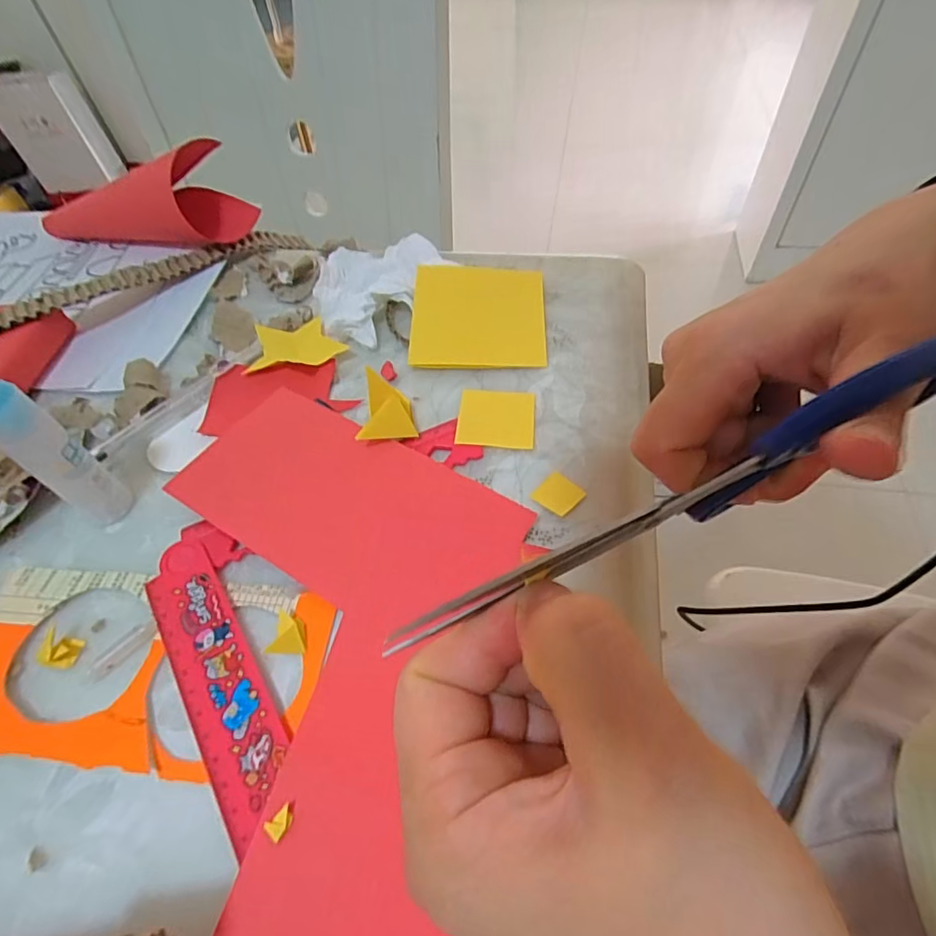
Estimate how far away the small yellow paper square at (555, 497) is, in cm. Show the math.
Edge pixels: (541, 482), (575, 508)
Actual size ≈ 2.1 cm
Size in the image = √((575 − 541)² + (508 − 482)²) = 43 px
Focal length ≈ 530 px
Distance = focal length × actual size / size in the image = 530 × 2.1 / 43 = 25.9 cm
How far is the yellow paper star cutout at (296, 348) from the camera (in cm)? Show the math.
Edge pixels: (256, 359), (347, 349)
Actual size ≈ 5.8 cm
Size in the image = √((347 − 256)² + (359 − 349)²) = 92 px
Distance = focal length × actual size / size in the image = 530 × 5.8 / 92 = 33.4 cm
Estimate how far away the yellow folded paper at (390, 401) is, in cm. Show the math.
Edge pixels: (370, 367), (370, 441)
Actual size ≈ 3.9 cm
Size in the image = 441 − 367 = 74 px
Distance = focal length × actual size / size in the image = 530 × 3.9 / 74 = 27.9 cm
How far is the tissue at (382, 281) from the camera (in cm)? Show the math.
Edge pixels: (417, 233), (327, 333)
Actual size ≈ 9.3 cm
Size in the image = √((417 − 327)² + (333 − 233)²) = 135 px
Distance = focal length × actual size / size in the image = 530 × 9.3 / 135 = 36.5 cm
